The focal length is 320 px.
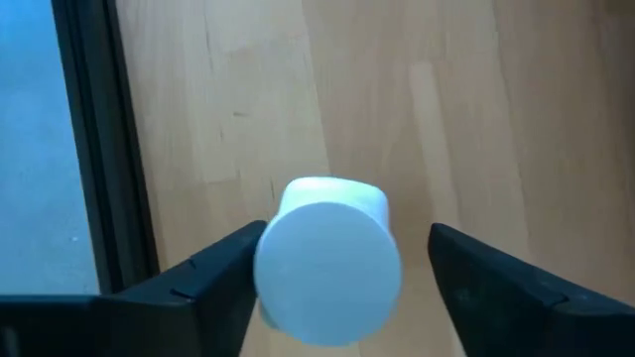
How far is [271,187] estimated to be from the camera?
0.17m

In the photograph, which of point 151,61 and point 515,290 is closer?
point 515,290

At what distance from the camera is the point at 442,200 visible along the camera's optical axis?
160 mm

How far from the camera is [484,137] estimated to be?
0.516ft

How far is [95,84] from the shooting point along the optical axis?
0.16m

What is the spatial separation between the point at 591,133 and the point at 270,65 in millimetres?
162

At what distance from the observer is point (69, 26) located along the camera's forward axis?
0.16m

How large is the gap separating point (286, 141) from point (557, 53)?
0.14 meters

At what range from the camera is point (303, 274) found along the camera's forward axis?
0.08m

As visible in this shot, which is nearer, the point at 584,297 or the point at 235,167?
the point at 584,297

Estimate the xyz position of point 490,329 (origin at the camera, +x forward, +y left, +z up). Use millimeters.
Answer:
(73, -39, -34)

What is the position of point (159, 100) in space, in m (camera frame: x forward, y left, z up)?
(0.174, 0.088, 0.044)

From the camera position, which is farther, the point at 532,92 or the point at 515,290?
the point at 532,92

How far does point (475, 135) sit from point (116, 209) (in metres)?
0.18

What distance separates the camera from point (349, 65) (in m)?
0.16

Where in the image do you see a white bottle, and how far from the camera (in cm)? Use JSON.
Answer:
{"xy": [330, 260], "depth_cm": 7.8}

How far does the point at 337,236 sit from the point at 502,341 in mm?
42

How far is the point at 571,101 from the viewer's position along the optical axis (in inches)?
6.05
